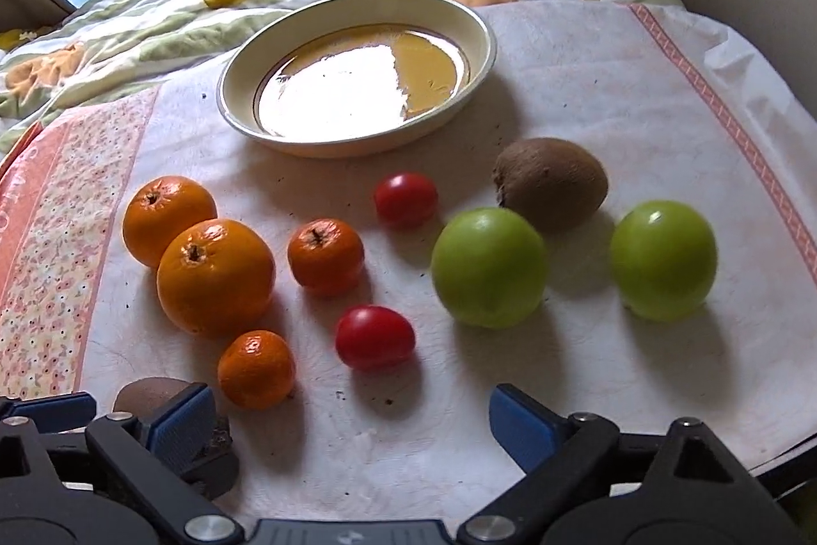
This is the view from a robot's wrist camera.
Tell me if the green apple at pixel (489, 262) would slide into a 2.9 centimeters opening without touching the sides. Yes or no? -> no
Which would the camera see as farther away: the cream bowl at pixel (443, 16) or the green apple at pixel (489, 262)? -> the cream bowl
